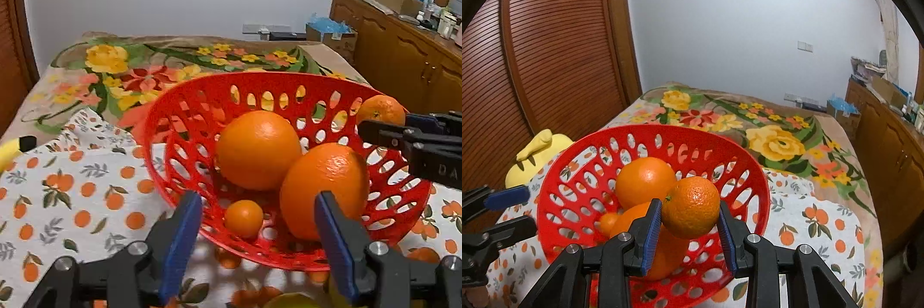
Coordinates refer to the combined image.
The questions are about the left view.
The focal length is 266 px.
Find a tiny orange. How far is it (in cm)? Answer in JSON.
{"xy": [244, 218], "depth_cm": 20.8}
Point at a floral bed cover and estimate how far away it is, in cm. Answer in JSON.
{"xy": [111, 66], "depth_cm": 96.4}
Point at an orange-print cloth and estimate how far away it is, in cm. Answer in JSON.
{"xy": [59, 208], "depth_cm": 21.7}
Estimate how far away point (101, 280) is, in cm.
5.9
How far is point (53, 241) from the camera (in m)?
0.19
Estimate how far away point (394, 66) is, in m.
1.51
